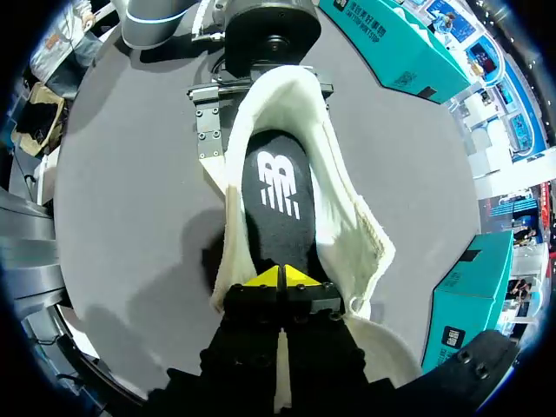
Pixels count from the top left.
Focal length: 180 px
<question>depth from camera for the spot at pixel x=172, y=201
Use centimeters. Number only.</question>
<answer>16.9</answer>
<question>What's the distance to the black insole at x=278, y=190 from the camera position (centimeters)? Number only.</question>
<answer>14.9</answer>
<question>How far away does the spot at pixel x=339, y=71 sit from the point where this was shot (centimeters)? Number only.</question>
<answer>24.6</answer>
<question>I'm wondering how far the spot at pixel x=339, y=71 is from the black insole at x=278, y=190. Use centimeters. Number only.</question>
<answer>25.4</answer>
